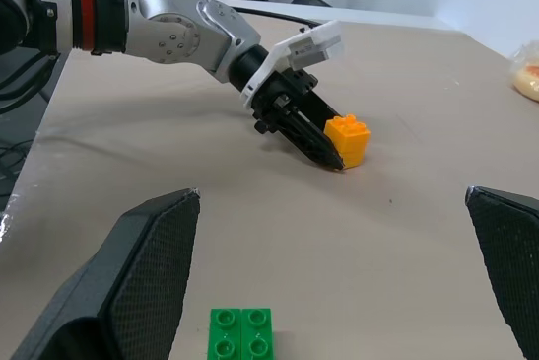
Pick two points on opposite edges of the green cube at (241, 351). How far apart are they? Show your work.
Physical span ≈ 3.1 cm
Opposite edges: (208, 351), (274, 351)
Span in pixels = 274 - 208 = 66 px
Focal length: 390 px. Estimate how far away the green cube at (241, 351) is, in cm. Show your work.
Distance = focal length * physical span / span in pixels = 390 * 3.1 / 66 = 18.3 cm
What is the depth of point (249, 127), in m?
0.390
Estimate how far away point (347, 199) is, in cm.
32.8
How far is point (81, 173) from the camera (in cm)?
30.7
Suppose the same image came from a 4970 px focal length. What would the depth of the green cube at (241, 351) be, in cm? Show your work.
Distance = focal length * physical span / span in pixels = 4970 * 3.1 / 66 = 233.4 cm
